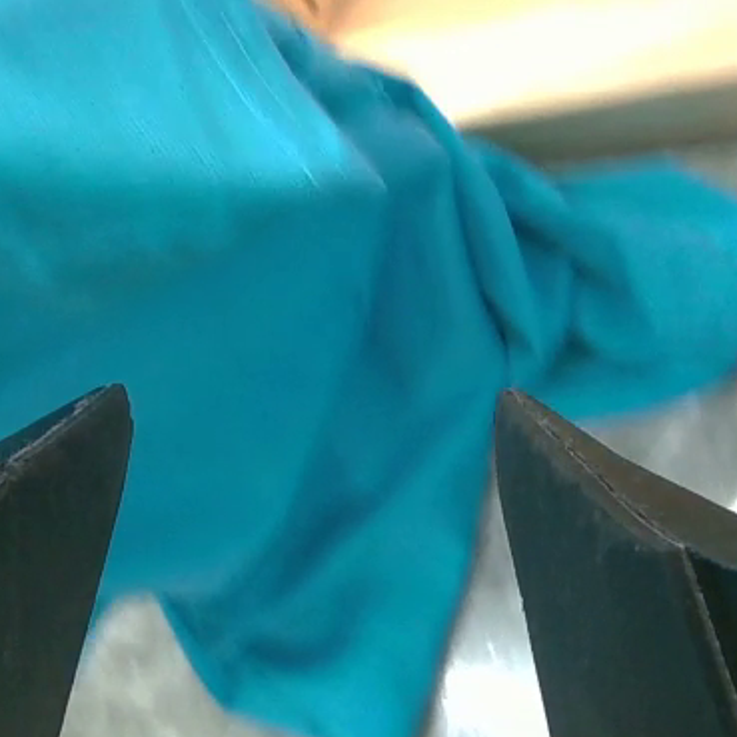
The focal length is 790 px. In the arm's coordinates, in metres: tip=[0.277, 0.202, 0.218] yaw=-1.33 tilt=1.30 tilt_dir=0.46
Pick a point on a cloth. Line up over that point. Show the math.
Cloth: pixel (72, 170)
Where the gripper would land: (655, 505)
Error right in the picture ≈ -0.032 m
Error up in the picture ≈ 0.046 m
Picture right, in the arm's axes = (cos(yaw), sin(yaw)) = (cos(-1.33), sin(-1.33)) = (0.238, -0.971)
Picture up, in the arm's axes = (-sin(yaw), cos(yaw)) = (0.971, 0.238)
Move = error right * picture right + error up * picture up = -0.032 * (0.238, -0.971) + 0.046 * (0.971, 0.238) = (0.037, 0.042) m
Goal = tip + move = (0.277, 0.202) + (0.037, 0.042) = (0.314, 0.244) m
Length of the move = sqrt(0.037^2 + 0.042^2) = 0.056 m
Lined up before moving (within 0.02 m)? 0.056 >= 0.02, so no
